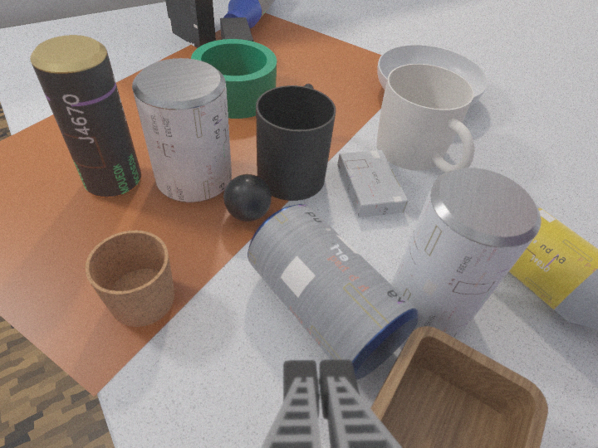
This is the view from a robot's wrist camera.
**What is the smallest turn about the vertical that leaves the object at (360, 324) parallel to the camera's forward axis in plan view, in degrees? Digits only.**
42

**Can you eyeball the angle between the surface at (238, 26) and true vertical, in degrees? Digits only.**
90

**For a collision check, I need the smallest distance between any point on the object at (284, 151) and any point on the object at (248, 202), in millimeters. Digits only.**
11

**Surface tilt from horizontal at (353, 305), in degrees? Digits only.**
22

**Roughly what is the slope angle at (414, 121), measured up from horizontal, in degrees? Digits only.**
88

